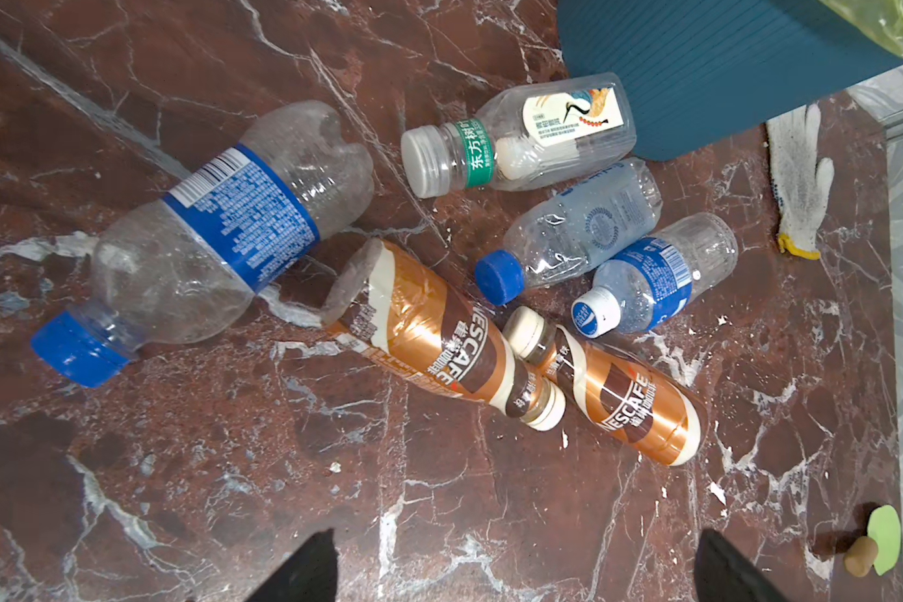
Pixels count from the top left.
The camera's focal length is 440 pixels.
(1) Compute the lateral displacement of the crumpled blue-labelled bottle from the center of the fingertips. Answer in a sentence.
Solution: The arm's lateral step to align the jaws with the crumpled blue-labelled bottle is 0.131m to the left.
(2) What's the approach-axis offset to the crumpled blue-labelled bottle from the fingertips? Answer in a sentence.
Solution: The along-axis distance from the fingertips to the crumpled blue-labelled bottle works out to 0.124m.
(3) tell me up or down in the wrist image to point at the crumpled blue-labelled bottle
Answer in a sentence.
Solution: In image space, the end effector points at the crumpled blue-labelled bottle after moving up.
